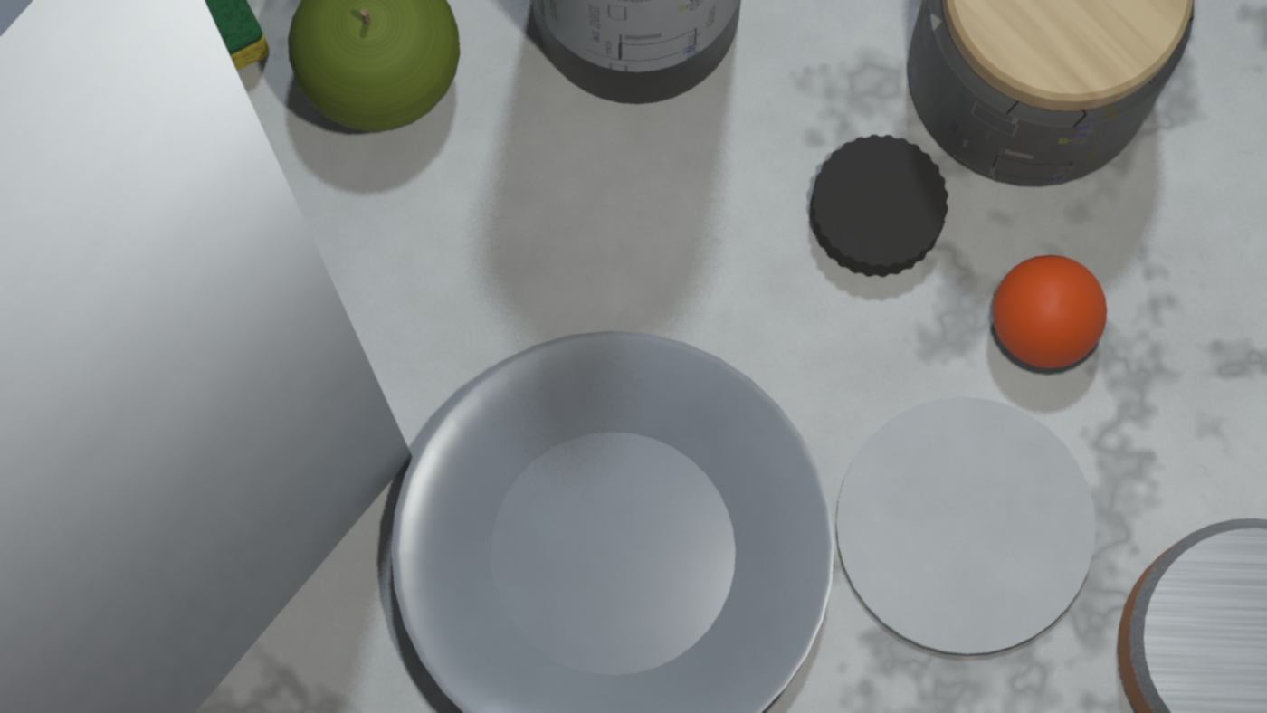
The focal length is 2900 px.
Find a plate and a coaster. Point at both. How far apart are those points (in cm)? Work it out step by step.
Plate: at (613, 535), depth: about 101.8 cm
Coaster: at (966, 526), depth: about 101.9 cm
Offset in the image plane: about 12.4 cm
Depth offset = 101.9 - 101.8 = 0.1 cm
Distance = sqrt(offset in the image plane^2 + depth offset^2) = sqrt(12.4^2 + 0.1^2) = 12.4 cm
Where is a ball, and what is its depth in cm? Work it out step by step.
Location: (1050, 311)
Edges: (1009, 271), (1089, 351)
Apparent size = sqrt((1089 - 1009)^2 + (351 - 271)^2) = 113 px
Physical size: about 3.9 cm
Depth = focal length * physical size / apparent size = 2900 * 3.9 / 113 = 100.1 cm
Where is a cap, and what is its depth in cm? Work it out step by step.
Location: (878, 205)
Edges: (861, 273), (896, 138)
Apparent size = sqrt((896 - 861)^2 + (273 - 138)^2) = 139 px
Physical size: about 5.0 cm
Depth = focal length * physical size / apparent size = 2900 * 5.0 / 139 = 104.3 cm
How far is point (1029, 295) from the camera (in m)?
1.00
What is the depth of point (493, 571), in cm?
101.6
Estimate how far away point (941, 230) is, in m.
1.03
